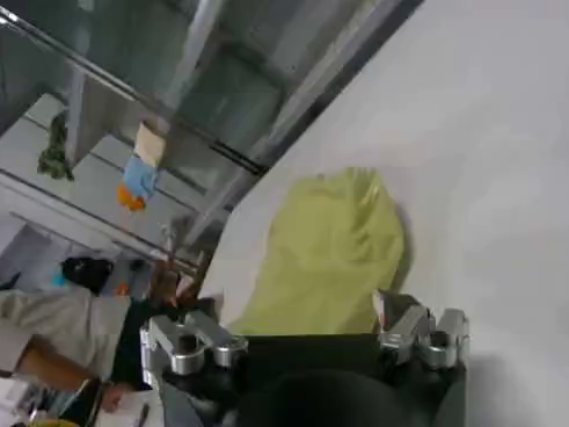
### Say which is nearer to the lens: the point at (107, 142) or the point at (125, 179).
the point at (125, 179)

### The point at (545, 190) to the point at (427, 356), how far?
0.12 metres

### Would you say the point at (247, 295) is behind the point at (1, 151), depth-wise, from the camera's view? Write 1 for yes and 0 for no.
0

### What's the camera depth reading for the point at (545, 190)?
0.19 metres

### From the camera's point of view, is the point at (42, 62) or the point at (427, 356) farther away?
the point at (42, 62)

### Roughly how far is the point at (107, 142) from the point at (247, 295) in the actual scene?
1.98 metres

